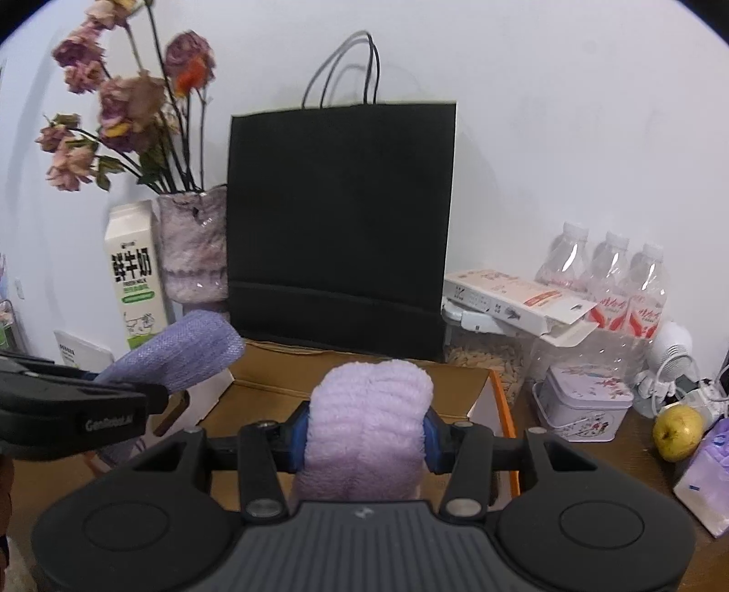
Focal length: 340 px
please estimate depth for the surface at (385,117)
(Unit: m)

0.269 m

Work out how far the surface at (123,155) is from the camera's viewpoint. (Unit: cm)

32.6 cm

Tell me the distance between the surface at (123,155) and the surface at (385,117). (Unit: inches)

13.9 in

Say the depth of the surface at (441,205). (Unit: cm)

28.4 cm

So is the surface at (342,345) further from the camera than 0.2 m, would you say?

yes

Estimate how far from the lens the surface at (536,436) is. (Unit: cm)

8.3 cm

